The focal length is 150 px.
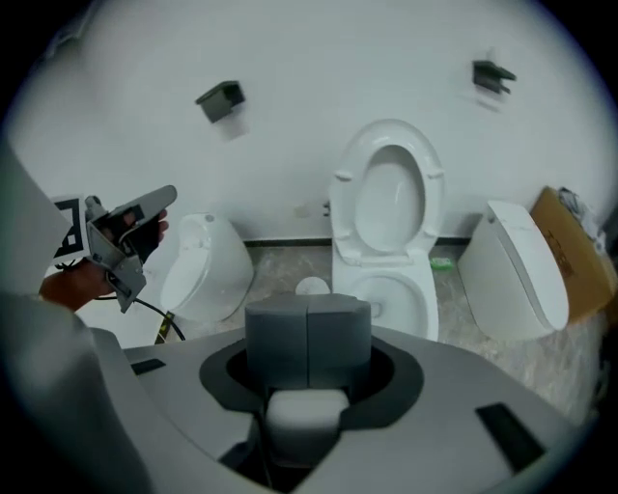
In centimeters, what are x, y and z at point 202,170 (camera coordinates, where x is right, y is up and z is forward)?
(-69.0, 48.8, 71.4)

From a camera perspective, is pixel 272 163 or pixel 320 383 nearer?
pixel 320 383

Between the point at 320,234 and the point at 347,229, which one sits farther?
the point at 320,234

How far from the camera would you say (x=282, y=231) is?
3.481ft

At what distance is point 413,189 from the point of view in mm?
359

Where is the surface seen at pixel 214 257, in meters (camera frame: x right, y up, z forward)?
(-0.518, -0.046, 0.683)

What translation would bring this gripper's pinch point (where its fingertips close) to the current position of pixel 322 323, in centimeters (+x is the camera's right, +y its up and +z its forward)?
(1.1, 1.8, -4.3)

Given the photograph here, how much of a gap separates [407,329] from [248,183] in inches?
42.06

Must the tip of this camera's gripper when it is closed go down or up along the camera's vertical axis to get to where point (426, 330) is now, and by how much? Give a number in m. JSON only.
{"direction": "down", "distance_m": 0.203}

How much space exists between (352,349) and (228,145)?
0.910m

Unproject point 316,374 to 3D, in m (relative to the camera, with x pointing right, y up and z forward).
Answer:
(0.002, -0.063, 0.059)

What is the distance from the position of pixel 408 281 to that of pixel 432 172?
36.7 cm

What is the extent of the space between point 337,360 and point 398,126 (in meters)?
0.439

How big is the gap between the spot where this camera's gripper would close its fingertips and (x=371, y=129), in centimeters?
40.3

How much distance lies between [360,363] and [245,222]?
1.152 metres

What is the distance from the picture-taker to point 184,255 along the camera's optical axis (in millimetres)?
767

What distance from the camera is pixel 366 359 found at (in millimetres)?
62

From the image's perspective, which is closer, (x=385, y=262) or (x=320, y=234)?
(x=385, y=262)

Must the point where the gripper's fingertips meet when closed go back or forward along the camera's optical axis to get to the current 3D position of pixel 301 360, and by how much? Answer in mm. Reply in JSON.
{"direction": "back", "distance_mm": 46}

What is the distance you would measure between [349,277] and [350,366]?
18.66 inches

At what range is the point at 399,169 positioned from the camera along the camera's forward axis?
0.345 metres

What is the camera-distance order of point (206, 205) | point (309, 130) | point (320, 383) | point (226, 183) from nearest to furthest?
point (320, 383)
point (309, 130)
point (226, 183)
point (206, 205)

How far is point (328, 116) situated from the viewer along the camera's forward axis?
0.467 metres

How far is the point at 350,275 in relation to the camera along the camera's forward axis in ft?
1.711

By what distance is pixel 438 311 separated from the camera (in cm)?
65.7

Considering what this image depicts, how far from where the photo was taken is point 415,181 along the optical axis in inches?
13.24

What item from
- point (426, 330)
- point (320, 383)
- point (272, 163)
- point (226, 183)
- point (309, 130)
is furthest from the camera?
point (226, 183)
